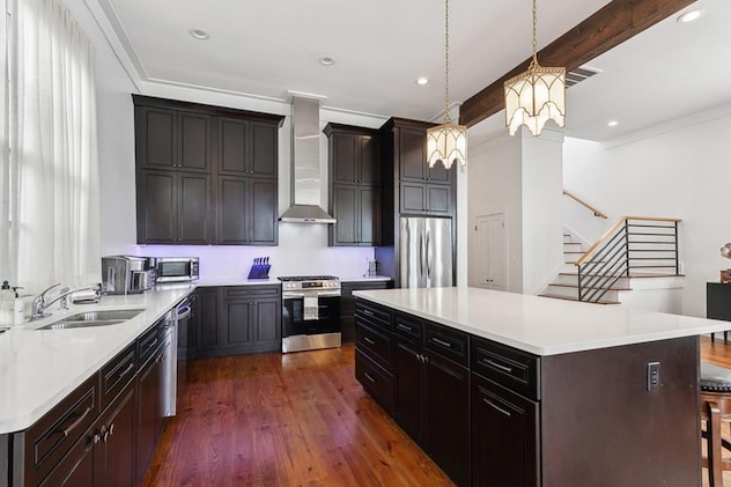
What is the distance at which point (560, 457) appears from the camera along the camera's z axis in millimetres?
1386

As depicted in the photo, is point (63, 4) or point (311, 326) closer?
point (63, 4)

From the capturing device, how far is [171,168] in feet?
14.0

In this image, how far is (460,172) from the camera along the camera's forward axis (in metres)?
5.35

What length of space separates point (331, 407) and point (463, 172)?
3.96m

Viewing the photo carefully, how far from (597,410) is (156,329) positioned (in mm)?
2423

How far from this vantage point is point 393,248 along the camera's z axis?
4.92 m

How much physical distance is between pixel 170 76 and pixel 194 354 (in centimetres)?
353

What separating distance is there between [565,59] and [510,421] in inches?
144

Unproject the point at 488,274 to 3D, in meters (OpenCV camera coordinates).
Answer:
(2.46, 0.62, 6.79)

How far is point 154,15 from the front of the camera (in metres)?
3.20

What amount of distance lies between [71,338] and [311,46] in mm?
3455

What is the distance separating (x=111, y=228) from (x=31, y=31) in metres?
1.88

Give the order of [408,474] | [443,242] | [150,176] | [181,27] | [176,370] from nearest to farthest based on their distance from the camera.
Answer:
1. [408,474]
2. [176,370]
3. [181,27]
4. [150,176]
5. [443,242]

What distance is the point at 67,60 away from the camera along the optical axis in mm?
2300

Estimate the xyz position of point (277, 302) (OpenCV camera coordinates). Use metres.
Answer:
(-1.17, 0.77, 4.46)

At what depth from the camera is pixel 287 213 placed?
4.73 metres

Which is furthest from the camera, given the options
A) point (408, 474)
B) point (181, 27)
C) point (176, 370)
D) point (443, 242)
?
point (443, 242)

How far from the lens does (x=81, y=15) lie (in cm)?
274

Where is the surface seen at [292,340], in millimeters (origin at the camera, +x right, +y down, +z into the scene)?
(-962, 1270, 4436)

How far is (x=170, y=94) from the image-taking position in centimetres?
453

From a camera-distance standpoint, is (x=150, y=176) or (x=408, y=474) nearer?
(x=408, y=474)

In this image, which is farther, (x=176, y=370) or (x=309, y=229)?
(x=309, y=229)
